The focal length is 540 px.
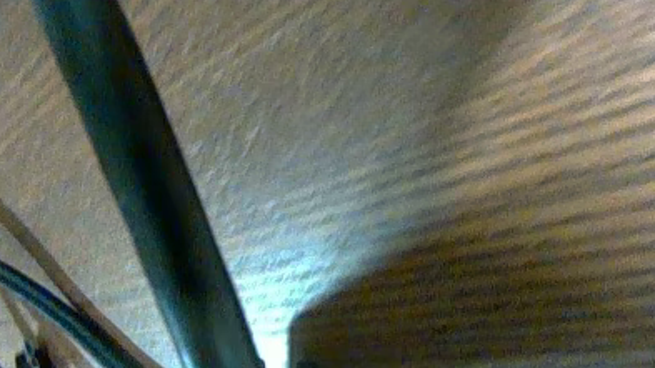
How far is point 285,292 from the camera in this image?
0.308 ft

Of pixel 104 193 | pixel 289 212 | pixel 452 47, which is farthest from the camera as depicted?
pixel 104 193

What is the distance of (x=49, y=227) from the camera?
5.16 inches

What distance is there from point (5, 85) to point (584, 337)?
127mm

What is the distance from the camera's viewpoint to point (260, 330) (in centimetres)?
10.1

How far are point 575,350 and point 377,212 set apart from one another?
1.20 inches

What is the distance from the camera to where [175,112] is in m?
0.094

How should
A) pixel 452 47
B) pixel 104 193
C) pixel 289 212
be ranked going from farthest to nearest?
pixel 104 193, pixel 289 212, pixel 452 47

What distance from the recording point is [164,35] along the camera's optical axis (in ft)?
0.296

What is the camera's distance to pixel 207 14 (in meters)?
0.083

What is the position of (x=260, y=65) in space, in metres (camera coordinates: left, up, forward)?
(0.010, 0.018, 0.081)

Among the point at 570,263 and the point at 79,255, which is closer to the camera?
the point at 570,263

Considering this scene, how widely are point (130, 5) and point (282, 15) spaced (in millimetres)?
33

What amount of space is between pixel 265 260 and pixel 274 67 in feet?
0.111

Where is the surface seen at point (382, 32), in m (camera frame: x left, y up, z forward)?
(-0.007, 0.019, 0.069)

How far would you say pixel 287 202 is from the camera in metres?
0.087

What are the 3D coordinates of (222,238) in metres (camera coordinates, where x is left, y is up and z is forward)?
(0.019, -0.010, 0.098)

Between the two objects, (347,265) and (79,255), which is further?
(79,255)

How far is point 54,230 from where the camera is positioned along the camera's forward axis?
131 millimetres

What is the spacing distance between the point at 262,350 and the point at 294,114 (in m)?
0.048

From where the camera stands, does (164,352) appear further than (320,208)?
Yes

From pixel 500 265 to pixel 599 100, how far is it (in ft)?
0.077

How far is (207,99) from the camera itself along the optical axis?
3.52 inches
